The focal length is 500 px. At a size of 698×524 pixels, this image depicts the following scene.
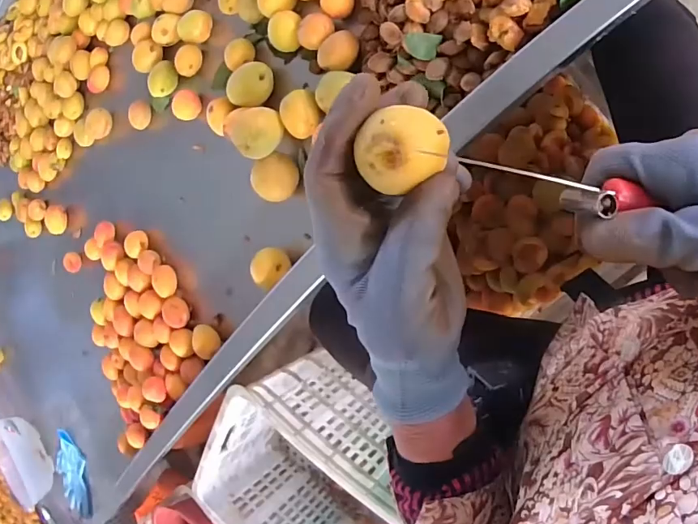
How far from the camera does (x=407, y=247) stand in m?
0.211

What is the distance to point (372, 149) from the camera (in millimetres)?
211

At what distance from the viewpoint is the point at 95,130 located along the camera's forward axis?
0.635 m

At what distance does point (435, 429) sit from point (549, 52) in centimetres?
25.7

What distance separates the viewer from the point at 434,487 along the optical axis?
0.887 feet

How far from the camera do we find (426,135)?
0.673ft

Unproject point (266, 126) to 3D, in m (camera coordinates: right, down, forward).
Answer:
(-0.078, -0.116, 0.430)

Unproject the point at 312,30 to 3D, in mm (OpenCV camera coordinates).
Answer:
(-45, -209, 430)

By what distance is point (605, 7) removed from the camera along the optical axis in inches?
10.96

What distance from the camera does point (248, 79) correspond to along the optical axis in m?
0.465

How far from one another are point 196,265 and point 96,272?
0.886 ft

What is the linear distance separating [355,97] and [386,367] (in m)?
0.129

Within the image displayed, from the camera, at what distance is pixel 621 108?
35.2 centimetres

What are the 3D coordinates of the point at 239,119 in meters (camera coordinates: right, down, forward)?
(-0.111, -0.130, 0.458)

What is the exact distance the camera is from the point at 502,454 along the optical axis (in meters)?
0.292
